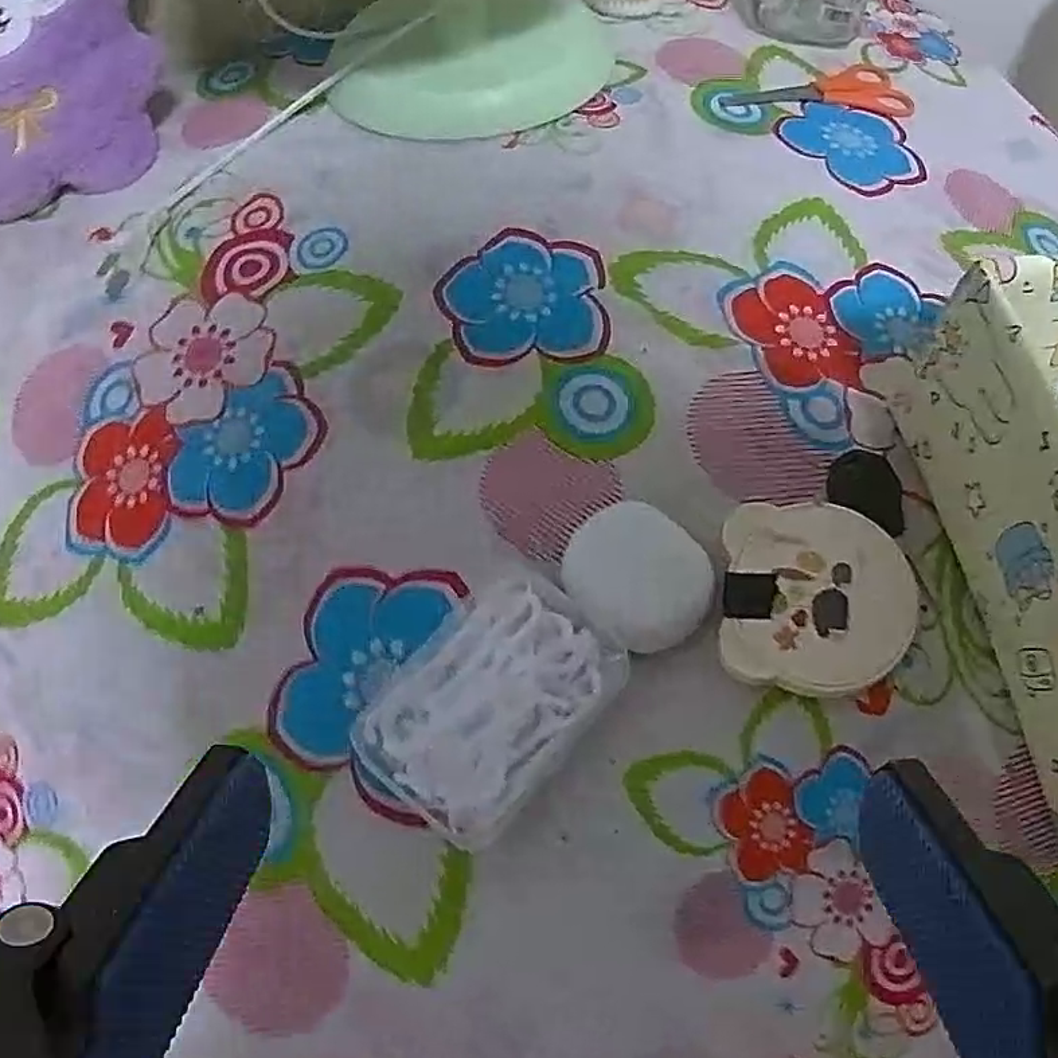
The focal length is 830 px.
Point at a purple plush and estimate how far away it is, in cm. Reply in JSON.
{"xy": [41, 24], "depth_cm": 30.4}
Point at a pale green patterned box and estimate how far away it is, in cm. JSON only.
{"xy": [1022, 535], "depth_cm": 24.9}
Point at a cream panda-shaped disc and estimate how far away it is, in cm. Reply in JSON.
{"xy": [820, 616], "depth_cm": 28.6}
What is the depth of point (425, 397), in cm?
33.6
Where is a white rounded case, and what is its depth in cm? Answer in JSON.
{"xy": [639, 576], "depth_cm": 28.4}
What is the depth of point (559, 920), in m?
0.251
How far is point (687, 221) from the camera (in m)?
0.381
